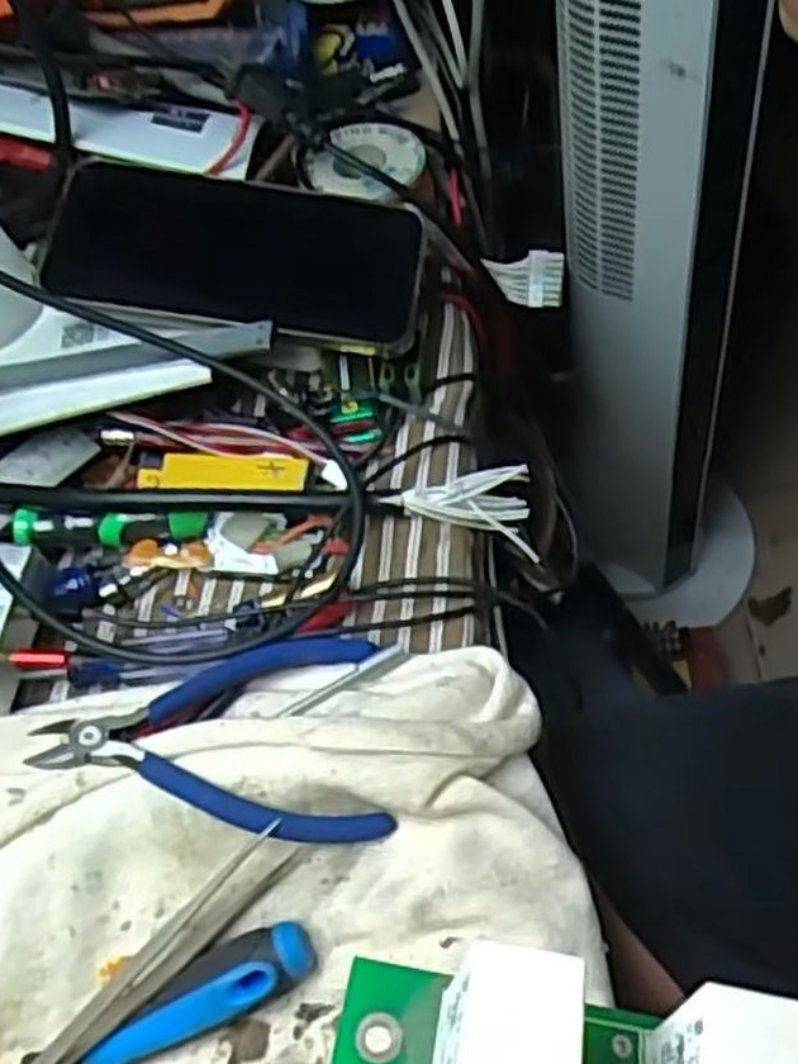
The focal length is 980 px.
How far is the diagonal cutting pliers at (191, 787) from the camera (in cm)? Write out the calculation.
Opposite edges: (26, 761), (394, 827)
Physical size parallel to the image plane ≈ 12.9 cm
Size in pixels = √((394 - 26)² + (827 - 761)²) = 374 px
Distance = focal length · physical size / size in pixels = 980 · 12.9 / 374 = 33.8 cm
